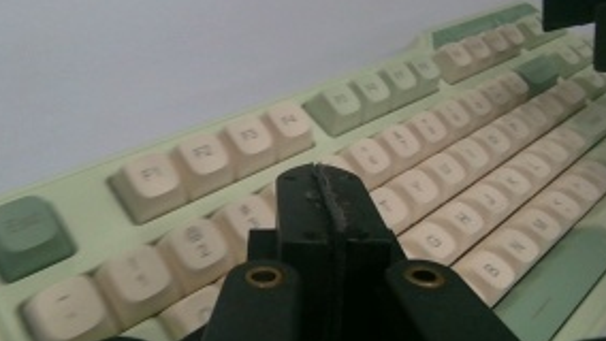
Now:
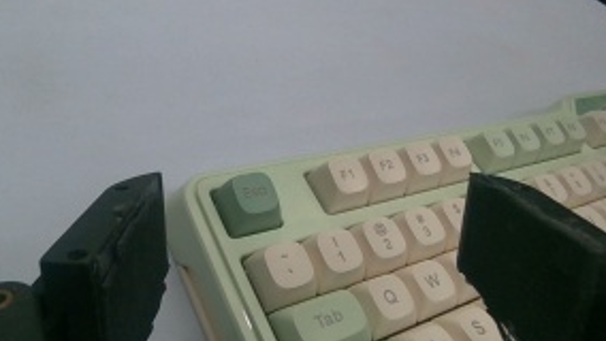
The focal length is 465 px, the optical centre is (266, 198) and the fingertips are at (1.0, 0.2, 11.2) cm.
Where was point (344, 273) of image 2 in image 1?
[148, 299]
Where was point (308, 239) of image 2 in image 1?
[101, 267]
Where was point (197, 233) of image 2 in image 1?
out of view
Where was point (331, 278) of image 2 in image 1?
[131, 309]
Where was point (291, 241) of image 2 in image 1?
[75, 276]
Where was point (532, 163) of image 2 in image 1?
[382, 114]
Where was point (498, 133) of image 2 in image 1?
[340, 88]
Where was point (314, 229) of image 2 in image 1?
[110, 251]
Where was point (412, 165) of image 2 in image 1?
[236, 145]
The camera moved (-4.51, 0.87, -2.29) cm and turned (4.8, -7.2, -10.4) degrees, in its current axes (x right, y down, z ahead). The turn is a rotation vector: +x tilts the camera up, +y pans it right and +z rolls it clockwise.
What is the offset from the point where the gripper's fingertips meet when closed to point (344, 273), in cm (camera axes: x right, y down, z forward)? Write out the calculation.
Match in image 1: (148, 299)
Lens distortion: small
With the camera's turn undone = (148, 299) rotated by (-4.8, 7.2, 10.4) degrees = (187, 319)
Shift in x = 187 − 344 = -157 px
Pixels from centre = 187 − 266 = -79 px
Depth = (focal length × move right − pixels from centre × move ahead) ÷ shift = (465 × (-4.51) − (-79) × (-2.29)) ÷ (-157) = (-2097.15 − 180.91) ÷ (-157) = -2278.06 ÷ (-157) = 14.5 cm
Right of the camera = (x − centre x) × depth ÷ focal length = (344 − 266) × 14.5 ÷ 465 = 2.4 cm
Down from the camera = (y − centre y) × depth ÷ focal length = (273 − 198) × 14.5 ÷ 465 = 2.3 cm
Offset = (right, down, depth) − fingertips = (2.4, 2.3, 14.5) − (1.0, 0.2, 11.2) = (1.4, 2.1, 3.3) cm
Between the fingers? no
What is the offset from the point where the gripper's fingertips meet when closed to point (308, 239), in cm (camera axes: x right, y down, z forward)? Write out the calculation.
Match in image 1: (101, 267)
Lens distortion: small
With the camera's turn undone = (101, 267) rotated by (-4.8, 7.2, 10.4) degrees = (150, 279)
Shift in x = 150 − 308 = -158 px
Pixels from centre = 150 − 266 = -116 px
Depth = (focal length × move right − pixels from centre × move ahead) ÷ shift = (465 × (-4.51) − (-116) × (-2.29)) ÷ (-158) = (-2097.15 − 265.64) ÷ (-158) = -2362.79 ÷ (-158) = 15.0 cm
Right of the camera = (x − centre x) × depth ÷ focal length = (308 − 266) × 15.0 ÷ 465 = 1.4 cm
Down from the camera = (y − centre y) × depth ÷ focal length = (239 − 198) × 15.0 ÷ 465 = 1.3 cm
Offset = (right, down, depth) − fingertips = (1.4, 1.3, 15.0) − (1.0, 0.2, 11.2) = (0.4, 1.1, 3.8) cm
Between the fingers? no
